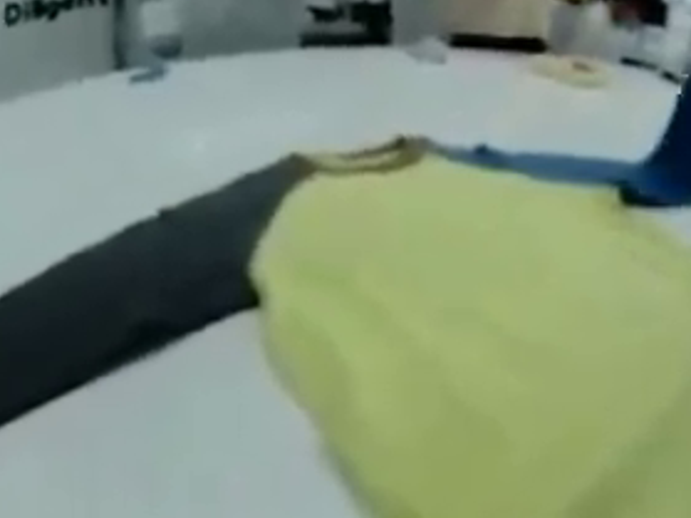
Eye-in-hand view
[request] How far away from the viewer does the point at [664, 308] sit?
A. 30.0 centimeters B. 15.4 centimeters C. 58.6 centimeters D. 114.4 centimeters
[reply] A. 30.0 centimeters
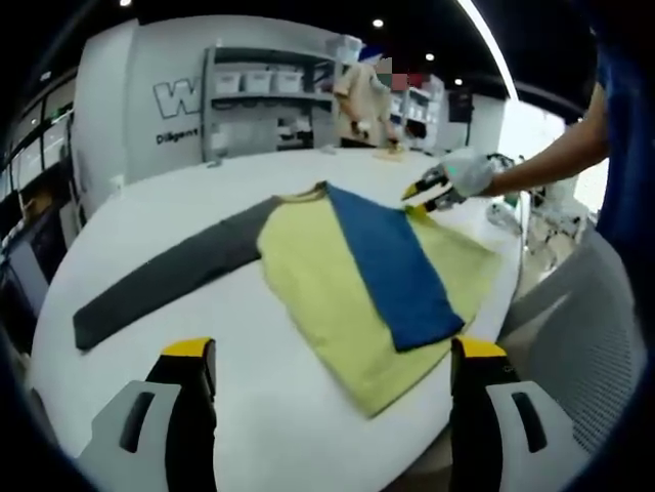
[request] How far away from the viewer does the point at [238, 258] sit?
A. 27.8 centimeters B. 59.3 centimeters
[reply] A. 27.8 centimeters
